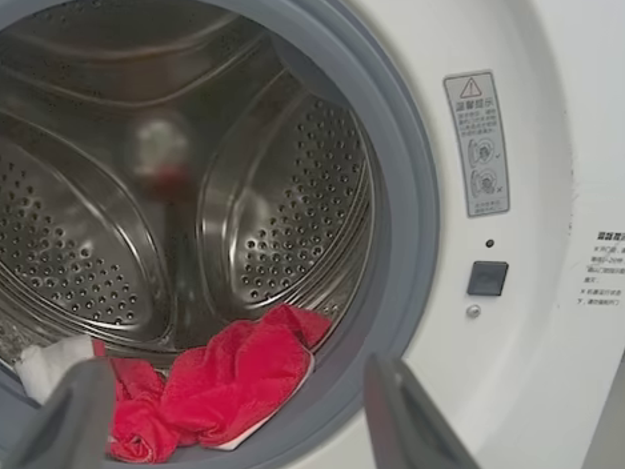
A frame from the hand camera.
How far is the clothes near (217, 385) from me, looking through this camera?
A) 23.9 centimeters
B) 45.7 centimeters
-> B
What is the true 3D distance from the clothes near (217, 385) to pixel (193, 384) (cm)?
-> 1.8 centimeters.
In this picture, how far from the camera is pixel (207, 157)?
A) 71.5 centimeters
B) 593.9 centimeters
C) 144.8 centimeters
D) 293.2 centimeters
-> A
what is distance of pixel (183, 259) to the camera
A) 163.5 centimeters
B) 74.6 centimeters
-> B
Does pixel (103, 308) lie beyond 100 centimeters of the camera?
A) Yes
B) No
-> B
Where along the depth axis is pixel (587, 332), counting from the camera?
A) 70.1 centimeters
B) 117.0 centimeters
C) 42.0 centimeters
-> C
